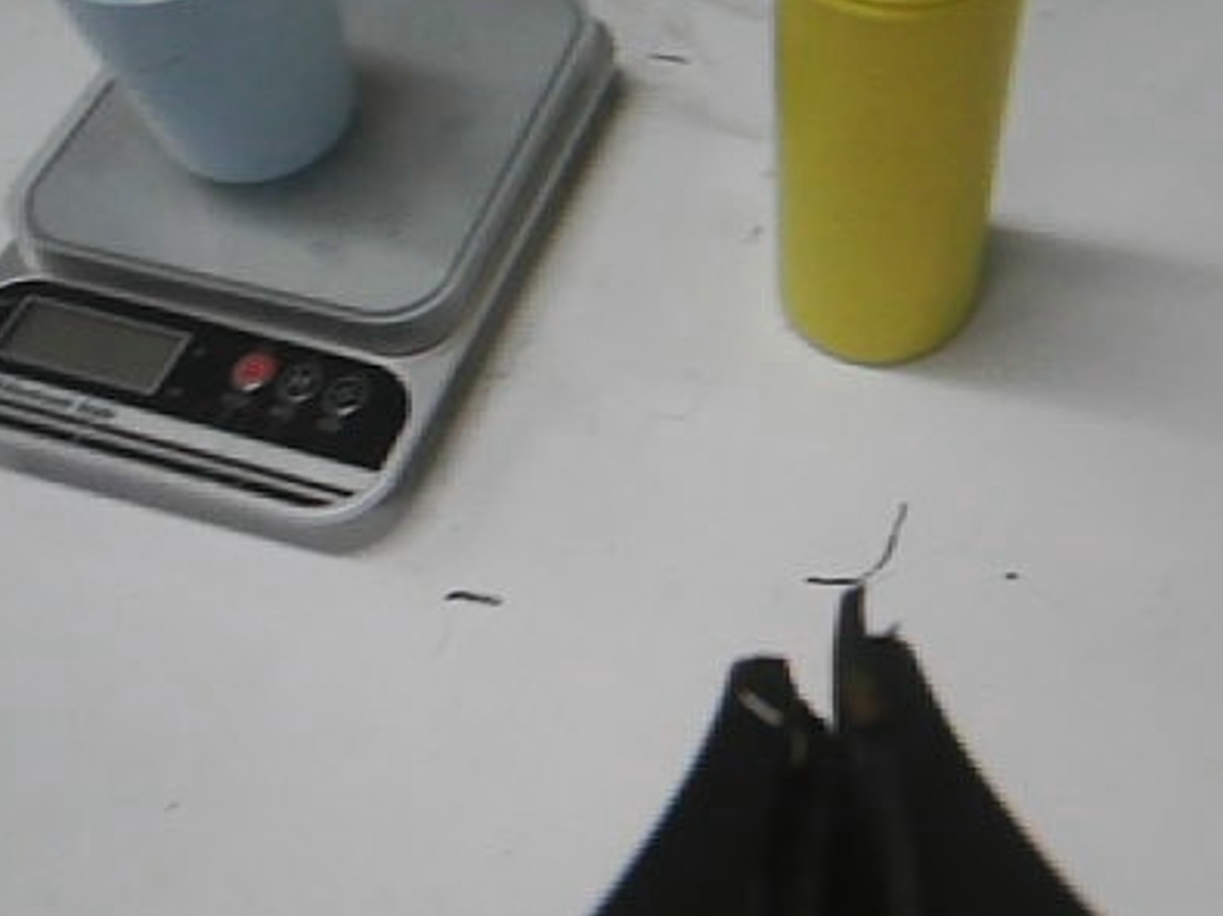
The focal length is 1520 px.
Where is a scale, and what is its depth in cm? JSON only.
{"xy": [227, 354], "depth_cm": 44.0}
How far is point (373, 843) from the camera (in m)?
0.381
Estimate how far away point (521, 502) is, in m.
0.436
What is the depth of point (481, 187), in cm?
45.7
